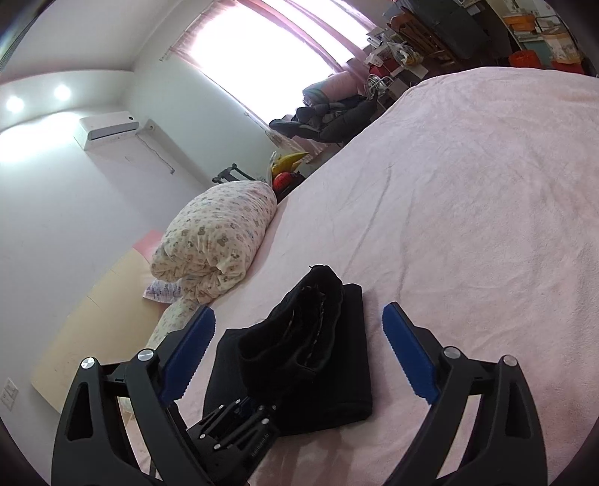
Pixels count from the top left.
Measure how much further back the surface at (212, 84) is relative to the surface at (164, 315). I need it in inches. Roughly 37.9 inches.
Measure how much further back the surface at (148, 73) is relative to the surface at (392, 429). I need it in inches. Roughly 65.8 inches.
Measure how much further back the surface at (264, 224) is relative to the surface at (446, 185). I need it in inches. Roughly 28.8 inches.
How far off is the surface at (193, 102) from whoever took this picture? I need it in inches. Roughly 81.9 inches.
